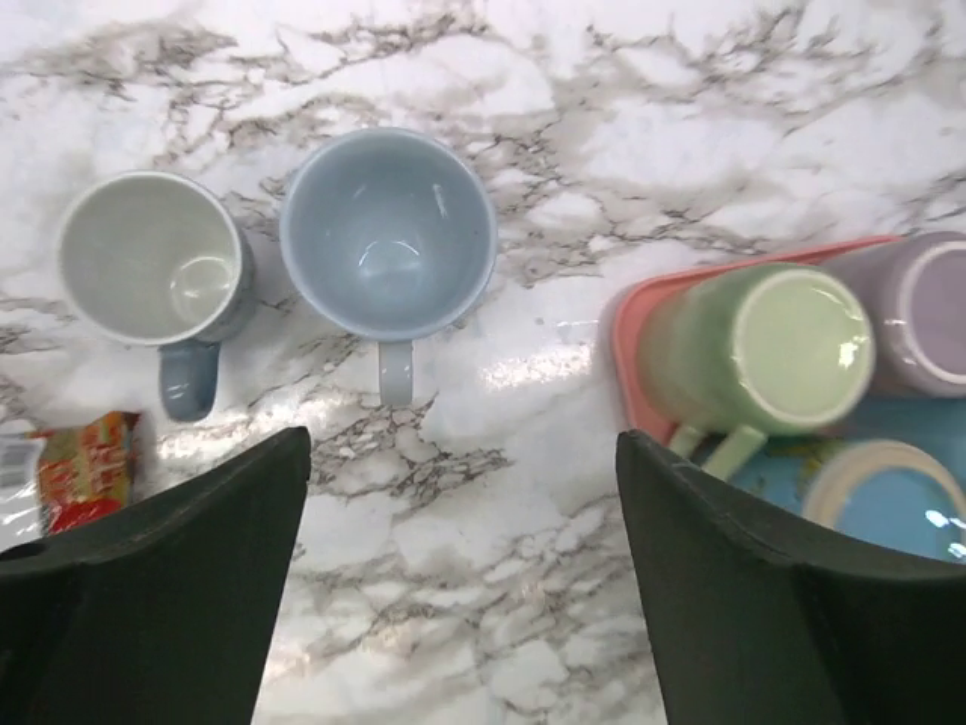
dist the purple mug at (924, 302) to the grey-blue mug at (388, 227)	26 cm
gripper opening for the grey-blue mug at (388, 227)	8 cm
